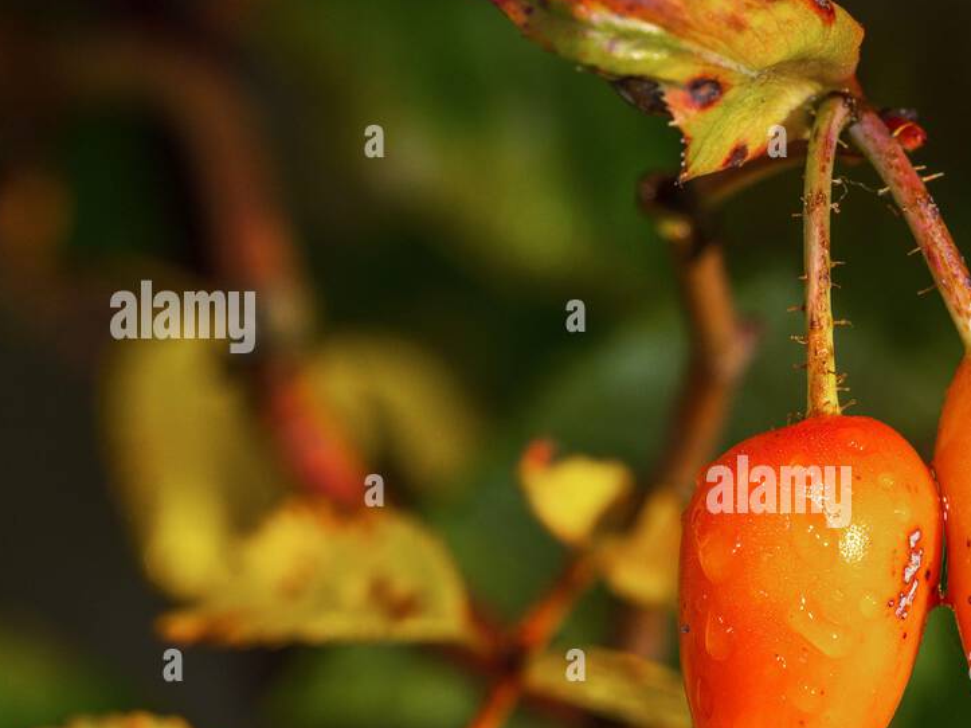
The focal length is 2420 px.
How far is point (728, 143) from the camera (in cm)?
10.5
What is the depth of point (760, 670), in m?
0.102
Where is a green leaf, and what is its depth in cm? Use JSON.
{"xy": [696, 47], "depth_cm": 10.2}
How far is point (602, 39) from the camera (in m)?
0.100
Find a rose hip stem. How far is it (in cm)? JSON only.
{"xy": [821, 255], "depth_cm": 10.6}
